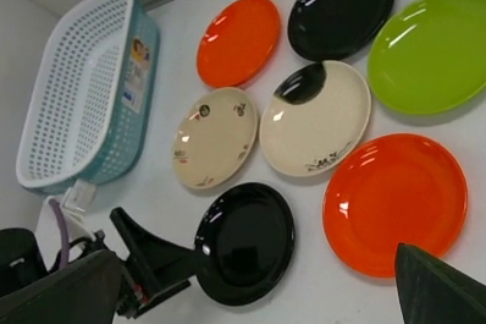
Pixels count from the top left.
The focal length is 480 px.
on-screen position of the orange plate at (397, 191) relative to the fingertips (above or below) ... above
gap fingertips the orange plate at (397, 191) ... 36.2 centimetres
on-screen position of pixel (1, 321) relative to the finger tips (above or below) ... below
